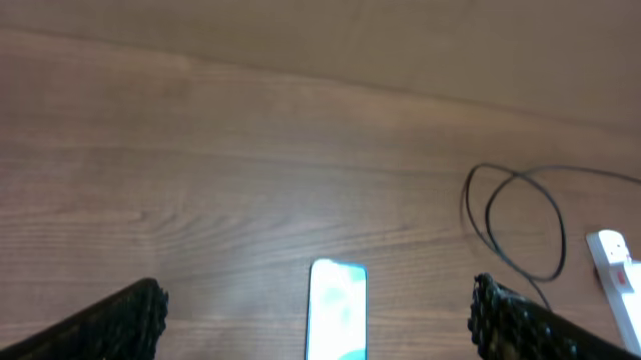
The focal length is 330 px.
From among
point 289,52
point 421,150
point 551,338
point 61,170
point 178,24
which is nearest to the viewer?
point 551,338

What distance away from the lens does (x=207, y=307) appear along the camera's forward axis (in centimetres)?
38.0

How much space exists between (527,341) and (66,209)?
462mm

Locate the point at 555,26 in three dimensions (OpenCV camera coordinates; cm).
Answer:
(35.1, -23.1, 48.2)

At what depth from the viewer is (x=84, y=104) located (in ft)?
1.419

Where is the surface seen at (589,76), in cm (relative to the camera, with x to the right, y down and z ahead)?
(48.7, -19.0, 58.6)

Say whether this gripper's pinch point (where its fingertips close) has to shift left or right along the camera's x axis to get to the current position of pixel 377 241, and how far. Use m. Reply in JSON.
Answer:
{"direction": "right", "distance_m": 0.081}

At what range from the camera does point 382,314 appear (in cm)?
43.2

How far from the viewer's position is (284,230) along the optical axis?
44.1 centimetres

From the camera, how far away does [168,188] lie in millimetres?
420

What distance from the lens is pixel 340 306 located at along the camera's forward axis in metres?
0.414

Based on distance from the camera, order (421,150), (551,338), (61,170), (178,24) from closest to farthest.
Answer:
(551,338) < (61,170) < (178,24) < (421,150)

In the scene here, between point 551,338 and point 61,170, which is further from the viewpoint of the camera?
point 61,170

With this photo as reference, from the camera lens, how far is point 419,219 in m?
0.505

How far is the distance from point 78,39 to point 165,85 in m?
0.140

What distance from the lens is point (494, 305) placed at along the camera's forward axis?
8.6cm

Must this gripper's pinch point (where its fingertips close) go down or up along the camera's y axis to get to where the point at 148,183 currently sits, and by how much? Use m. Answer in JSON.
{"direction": "up", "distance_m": 0.030}

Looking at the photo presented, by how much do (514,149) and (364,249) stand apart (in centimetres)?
38.6

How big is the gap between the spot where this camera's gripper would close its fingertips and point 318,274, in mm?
340

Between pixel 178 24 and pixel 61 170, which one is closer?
pixel 61 170

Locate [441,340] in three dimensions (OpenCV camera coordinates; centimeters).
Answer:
(16.3, 21.8, 44.1)

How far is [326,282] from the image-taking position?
1.382 feet

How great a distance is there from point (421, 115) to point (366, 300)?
344 mm

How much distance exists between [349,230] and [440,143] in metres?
0.247

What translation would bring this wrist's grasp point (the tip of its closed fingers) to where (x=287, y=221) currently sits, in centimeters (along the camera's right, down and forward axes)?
(-4.5, 2.2, 35.1)

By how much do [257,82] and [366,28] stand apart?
18.6cm
